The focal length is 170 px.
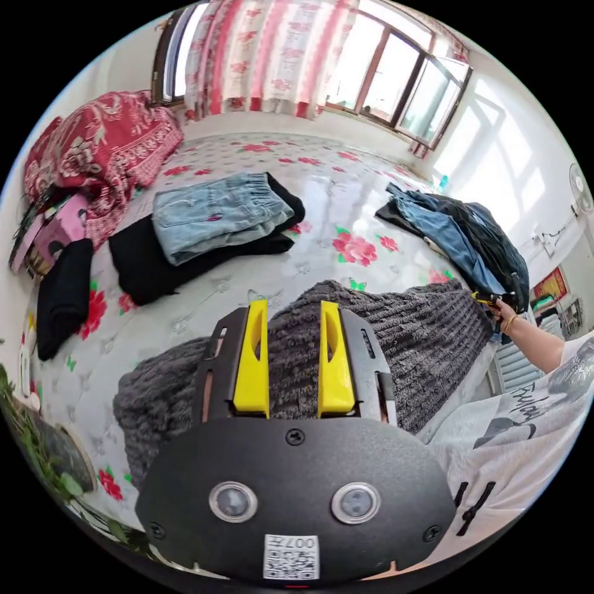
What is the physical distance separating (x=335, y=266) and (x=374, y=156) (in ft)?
6.06

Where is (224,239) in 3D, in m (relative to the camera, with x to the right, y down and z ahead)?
(-0.142, -0.120, 0.306)

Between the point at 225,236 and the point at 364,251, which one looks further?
the point at 364,251

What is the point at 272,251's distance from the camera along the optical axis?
1.266 ft

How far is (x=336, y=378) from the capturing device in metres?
0.07

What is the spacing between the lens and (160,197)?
31.4cm

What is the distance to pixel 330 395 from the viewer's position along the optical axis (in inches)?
2.54

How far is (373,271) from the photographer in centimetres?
42.9

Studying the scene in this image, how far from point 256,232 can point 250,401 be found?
338 mm

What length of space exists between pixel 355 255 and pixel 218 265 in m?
0.34

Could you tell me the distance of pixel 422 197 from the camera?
0.74 meters

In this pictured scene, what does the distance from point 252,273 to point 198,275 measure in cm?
11.7

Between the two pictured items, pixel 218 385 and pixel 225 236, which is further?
pixel 225 236

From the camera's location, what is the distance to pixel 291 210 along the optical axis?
1.297 feet

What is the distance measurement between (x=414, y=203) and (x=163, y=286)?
1141 mm

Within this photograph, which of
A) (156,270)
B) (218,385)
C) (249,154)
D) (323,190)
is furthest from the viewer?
(249,154)

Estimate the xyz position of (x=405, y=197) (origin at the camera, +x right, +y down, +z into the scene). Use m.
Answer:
(0.615, -0.593, 0.781)

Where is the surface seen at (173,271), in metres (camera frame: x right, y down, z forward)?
(-0.236, -0.055, 0.276)

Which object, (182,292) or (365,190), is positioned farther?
(365,190)

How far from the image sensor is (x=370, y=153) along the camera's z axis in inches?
54.47

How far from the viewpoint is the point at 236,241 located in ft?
1.05

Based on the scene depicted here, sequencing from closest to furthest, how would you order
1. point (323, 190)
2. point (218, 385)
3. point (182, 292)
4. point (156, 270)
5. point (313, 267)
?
point (218, 385), point (156, 270), point (182, 292), point (313, 267), point (323, 190)

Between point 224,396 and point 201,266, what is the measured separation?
1.050 feet
